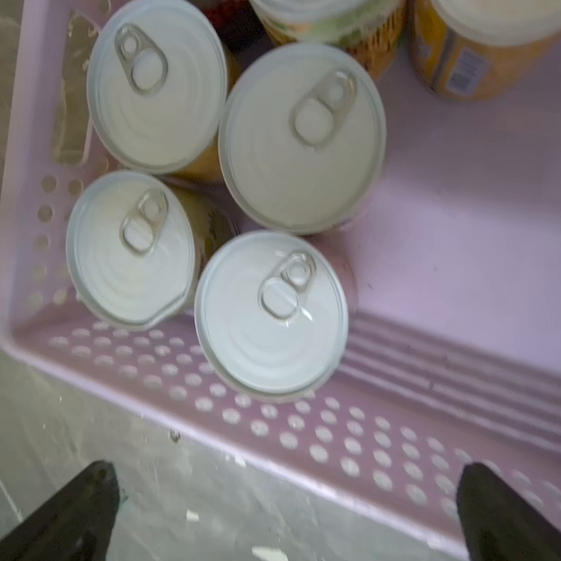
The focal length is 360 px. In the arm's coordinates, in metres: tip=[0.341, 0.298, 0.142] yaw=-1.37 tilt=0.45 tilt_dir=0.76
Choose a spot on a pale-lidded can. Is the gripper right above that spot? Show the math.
Pale-lidded can: pixel (145, 235)
Spot straight below the gripper: (319, 381)
Offset right in the image ~ -0.089 m
Offset up in the image ~ 0.062 m
Image right, in the arm's axes = (cos(yaw), sin(yaw)) = (cos(-1.37), sin(-1.37)) = (0.199, -0.980)
Image up, in the arm's axes = (-sin(yaw), cos(yaw)) = (0.980, 0.199)
Move = offset right * image right + offset up * image up = -0.089 * (0.199, -0.980) + 0.062 * (0.980, 0.199) = (0.043, 0.100) m
Target = tip + move = (0.341, 0.298) + (0.043, 0.100) = (0.384, 0.398) m
Distance to move = sqrt(0.043**2 + 0.100**2) = 0.109 m
Lined up (within 0.02 m)? 0.109 >= 0.02, so no
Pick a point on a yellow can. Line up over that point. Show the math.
Yellow can: pixel (494, 10)
Spot straight below the gripper: (319, 381)
Offset right in the image ~ 0.061 m
Offset up in the image ~ 0.136 m
Image right, in the arm's axes = (cos(yaw), sin(yaw)) = (cos(-1.37), sin(-1.37)) = (0.199, -0.980)
Image up, in the arm's axes = (-sin(yaw), cos(yaw)) = (0.980, 0.199)
Move = offset right * image right + offset up * image up = 0.061 * (0.199, -0.980) + 0.136 * (0.980, 0.199) = (0.145, -0.033) m
Target = tip + move = (0.341, 0.298) + (0.145, -0.033) = (0.486, 0.265) m
Distance to move = sqrt(0.145**2 + (-0.033)**2) = 0.149 m
Lined up to begin with (within 0.02 m)? 0.149 >= 0.02, so no
